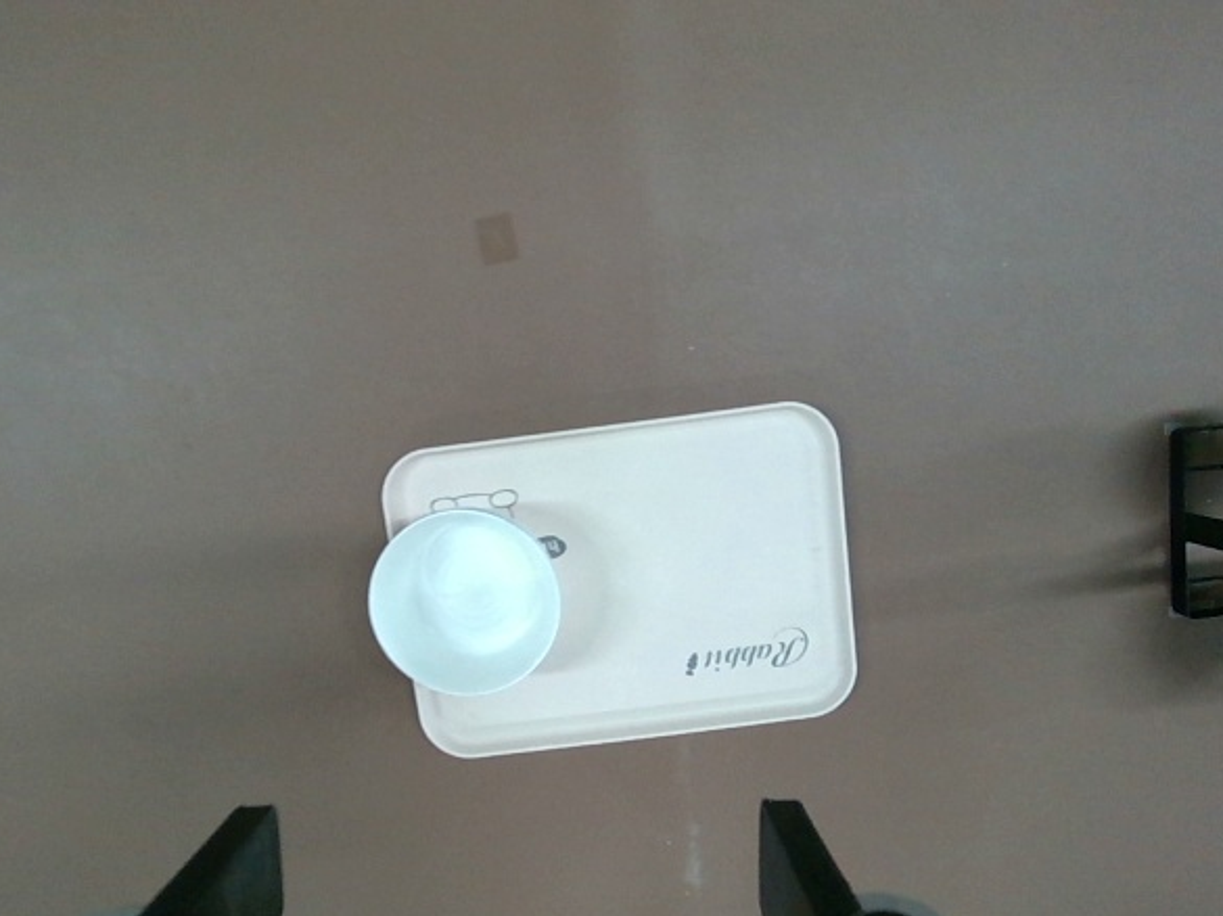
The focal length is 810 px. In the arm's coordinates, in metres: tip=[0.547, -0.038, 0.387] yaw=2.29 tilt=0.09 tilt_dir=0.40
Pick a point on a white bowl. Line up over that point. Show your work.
White bowl: pixel (465, 586)
Spot straight below the gripper: (576, 503)
Gap right in the image ≈ -0.074 m
Gap up in the image ≈ -0.053 m
Image right, in the arm's axes = (cos(yaw), sin(yaw)) = (cos(2.29), sin(2.29)) = (-0.659, 0.752)
Image up, in the arm's axes = (-sin(yaw), cos(yaw)) = (-0.752, -0.659)
Move = gap right × image right + gap up × image up = -0.074 × (-0.659, 0.752) + (-0.053) × (-0.752, -0.659) = (0.089, -0.021) m
Goal = tip + move = (0.547, -0.038) + (0.089, -0.021) = (0.636, -0.059) m
Length of the move = √(0.089² + (-0.021)²) = 0.091 m
Lined up already (within 0.02 m)? 0.091 ≥ 0.02, so no
